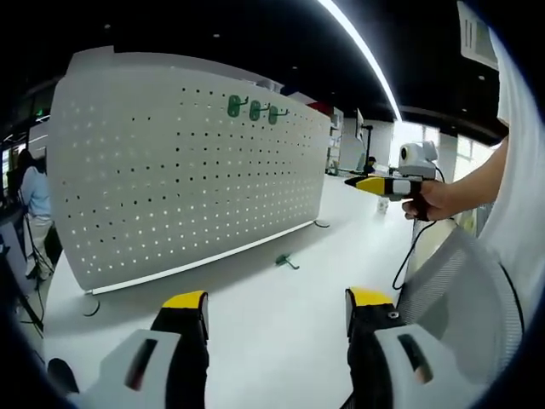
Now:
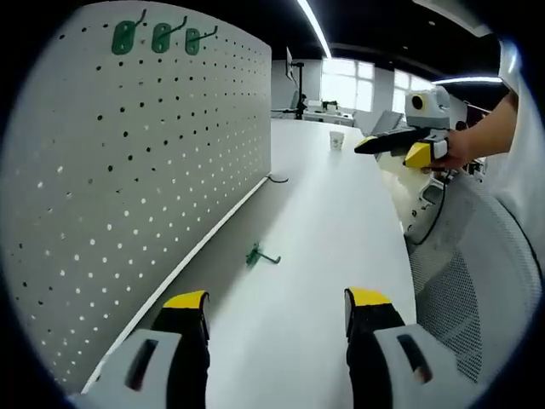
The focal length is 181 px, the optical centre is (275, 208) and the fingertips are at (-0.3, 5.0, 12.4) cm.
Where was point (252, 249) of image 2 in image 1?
[282, 256]
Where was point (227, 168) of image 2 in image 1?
[277, 205]
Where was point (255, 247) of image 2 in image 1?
[285, 256]
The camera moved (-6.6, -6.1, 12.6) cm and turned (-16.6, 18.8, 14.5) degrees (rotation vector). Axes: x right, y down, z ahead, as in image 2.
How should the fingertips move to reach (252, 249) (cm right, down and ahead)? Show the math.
Same point in image 1: (282, 256)
Lens distortion: small
Without the rotation = (282, 256) rotated by (16.6, -18.8, -14.5) degrees = (227, 208)
Disparity in y = 208 - 249 = -41 px
Pixels from centre = 208 - 208 = 0 px
Depth = (focal length * move down - pixels from centre * move ahead) / disparity = (181 * (-6.1) - 0 * 12.6) / (-41) = (-1104.1 - 0) / (-41) = -1104.1 / (-41) = 26.9 cm
Right of the camera ≈ -3.5 cm
Down from the camera ≈ 6.2 cm
Offset = (right, down, depth) - fingertips = (-3.5, 6.2, 26.9) - (-0.3, 5.0, 12.4) = (-3.2, 1.2, 14.5) cm
Would the fingertips close on that exact spot? no
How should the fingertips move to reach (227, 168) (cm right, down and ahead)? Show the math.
Same point in image 1: (277, 205)
Lens distortion: too large to triangulate
Depth by eye ≈ 31.2 cm
Right of the camera ≈ -8.6 cm
Down from the camera ≈ -7.2 cm
Offset = (right, down, depth) - fingertips = (-8.6, -7.2, 31.2) - (-0.3, 5.0, 12.4) = (-8.3, -12.2, 18.8) cm
Would the fingertips close on that exact spot? no
